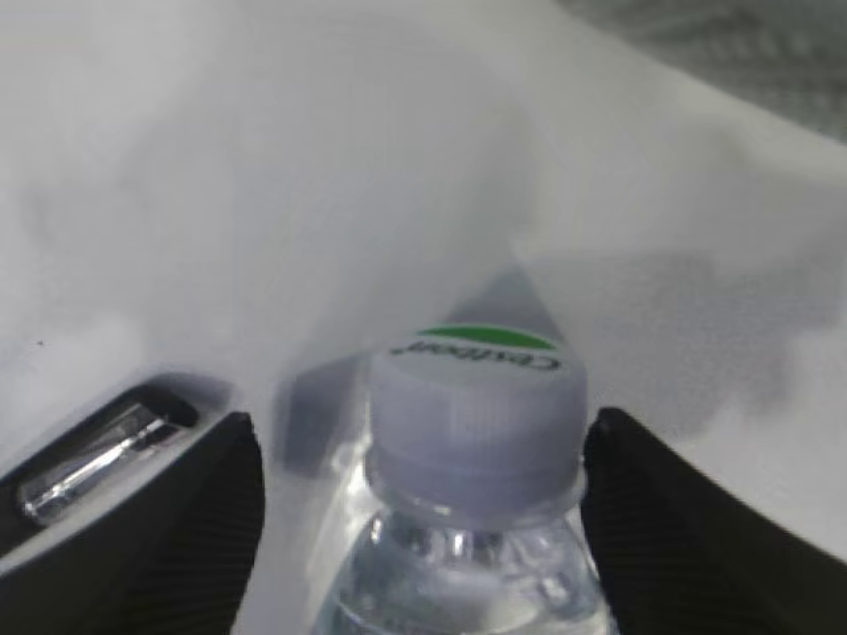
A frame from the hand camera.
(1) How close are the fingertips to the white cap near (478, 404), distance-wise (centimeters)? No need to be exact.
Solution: 3 centimeters
